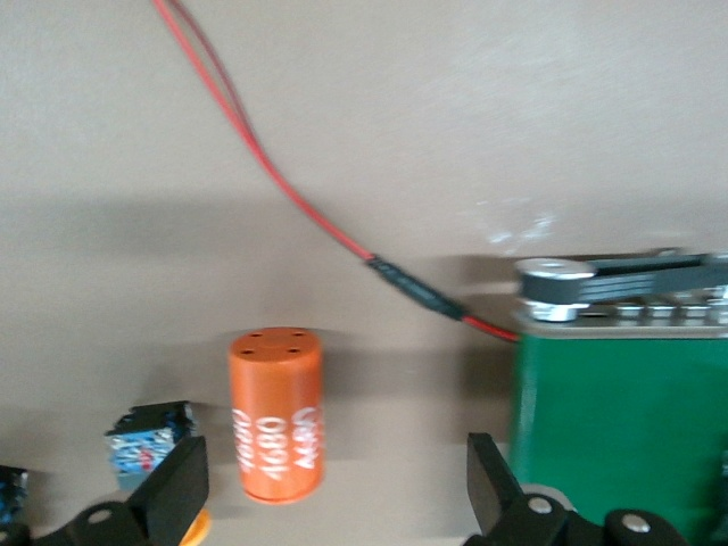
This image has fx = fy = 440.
- After a horizontal flip of the picture, would the dark-bodied button at [629, 309] sit further to the left or right than the orange cylinder at [275, 415]?
- left
- To place a cup beside the orange cylinder at [275, 415] on the side away from the dark-bodied button at [629, 309], should it go left or right of the orange cylinder at [275, 415] in the image?
- left
- If paint floods the photo upward from the bottom, does the orange cylinder at [275, 415] stay clear of it longer than the dark-bodied button at [629, 309]?
- no
